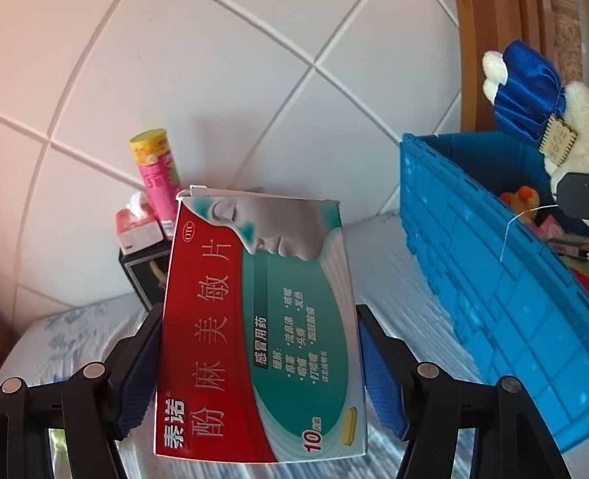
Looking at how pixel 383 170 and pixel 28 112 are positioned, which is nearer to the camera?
pixel 28 112

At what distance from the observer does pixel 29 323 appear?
0.650 meters

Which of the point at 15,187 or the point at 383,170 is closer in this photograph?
the point at 15,187

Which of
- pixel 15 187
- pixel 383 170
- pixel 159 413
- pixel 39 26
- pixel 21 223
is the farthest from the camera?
pixel 383 170

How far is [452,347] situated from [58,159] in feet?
2.884

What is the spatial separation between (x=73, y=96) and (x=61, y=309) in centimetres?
58.5

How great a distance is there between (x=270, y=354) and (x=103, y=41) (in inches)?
24.89

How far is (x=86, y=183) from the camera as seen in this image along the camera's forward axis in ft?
1.801

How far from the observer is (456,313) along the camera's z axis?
0.436 m

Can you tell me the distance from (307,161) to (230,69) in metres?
0.283

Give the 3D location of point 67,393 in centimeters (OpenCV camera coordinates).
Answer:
(-5.8, 4.2, 5.7)

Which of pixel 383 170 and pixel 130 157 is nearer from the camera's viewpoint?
pixel 130 157

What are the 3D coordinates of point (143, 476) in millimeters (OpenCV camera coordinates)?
(-230, 394, 346)

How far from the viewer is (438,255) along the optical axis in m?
0.480

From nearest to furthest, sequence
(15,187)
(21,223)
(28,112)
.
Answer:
(28,112) < (15,187) < (21,223)

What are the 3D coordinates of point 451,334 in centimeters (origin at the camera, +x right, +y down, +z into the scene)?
(30.9, 18.5, 52.8)

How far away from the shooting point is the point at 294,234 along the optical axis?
123 millimetres

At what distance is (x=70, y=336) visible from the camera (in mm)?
597

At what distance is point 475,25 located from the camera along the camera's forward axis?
54.3 centimetres

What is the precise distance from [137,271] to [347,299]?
1.841 ft

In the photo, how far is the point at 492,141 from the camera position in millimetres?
574

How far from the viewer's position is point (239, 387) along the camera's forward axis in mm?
89

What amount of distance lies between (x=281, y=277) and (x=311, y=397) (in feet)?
0.147
